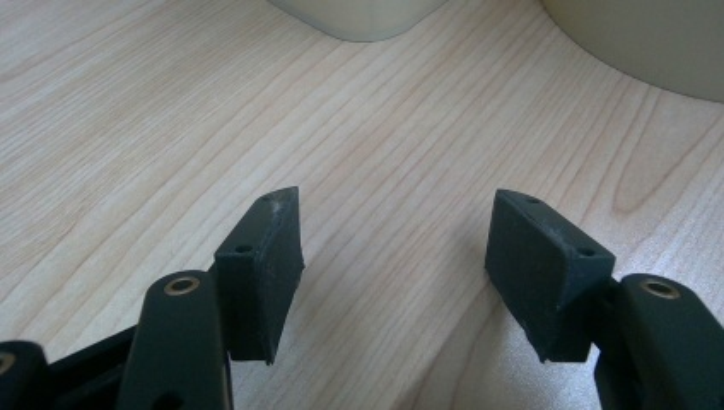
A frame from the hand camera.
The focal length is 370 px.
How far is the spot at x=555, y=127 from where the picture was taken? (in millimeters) About 127 millimetres
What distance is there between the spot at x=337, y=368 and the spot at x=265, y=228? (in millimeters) About 47 millimetres
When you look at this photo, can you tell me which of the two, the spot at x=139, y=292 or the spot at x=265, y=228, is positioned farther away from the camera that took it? The spot at x=139, y=292
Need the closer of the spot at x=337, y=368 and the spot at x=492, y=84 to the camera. The spot at x=337, y=368
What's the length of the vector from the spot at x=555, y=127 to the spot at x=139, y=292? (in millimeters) About 145 millimetres
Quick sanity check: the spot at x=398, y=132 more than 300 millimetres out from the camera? No
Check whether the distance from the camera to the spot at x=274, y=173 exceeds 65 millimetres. Yes
